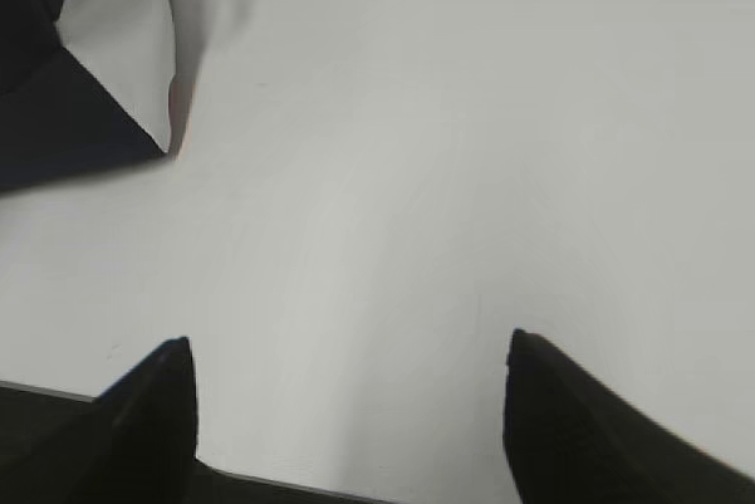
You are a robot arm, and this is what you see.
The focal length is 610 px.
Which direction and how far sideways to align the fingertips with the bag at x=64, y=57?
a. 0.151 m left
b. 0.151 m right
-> a
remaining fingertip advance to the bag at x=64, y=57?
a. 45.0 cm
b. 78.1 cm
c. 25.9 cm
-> c
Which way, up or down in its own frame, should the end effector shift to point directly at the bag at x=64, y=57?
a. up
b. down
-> a
